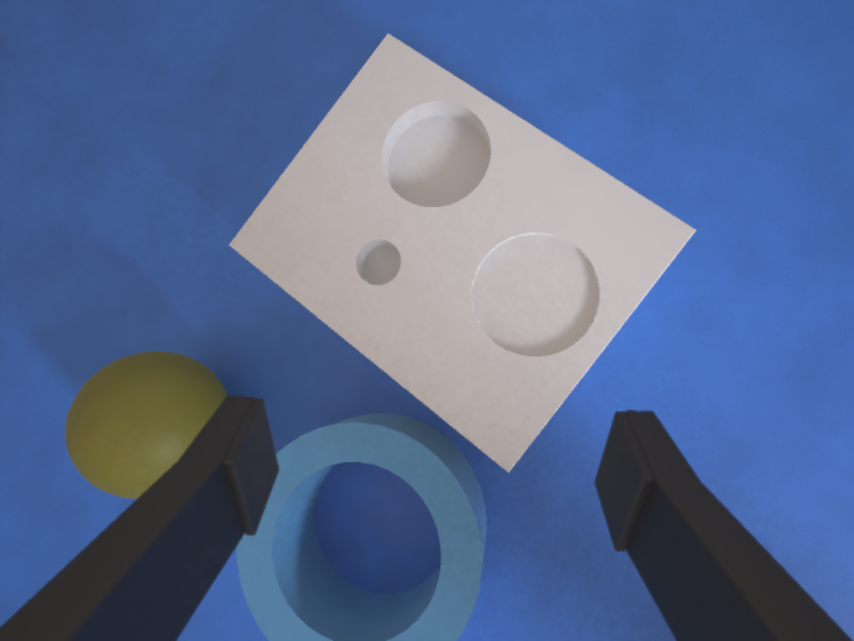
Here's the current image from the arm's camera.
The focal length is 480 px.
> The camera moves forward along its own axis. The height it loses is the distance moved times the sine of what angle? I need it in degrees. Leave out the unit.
79
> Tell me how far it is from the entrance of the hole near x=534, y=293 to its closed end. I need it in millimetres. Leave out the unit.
3
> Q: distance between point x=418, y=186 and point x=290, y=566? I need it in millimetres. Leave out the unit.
187
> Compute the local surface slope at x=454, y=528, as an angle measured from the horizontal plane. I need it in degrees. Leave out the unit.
0
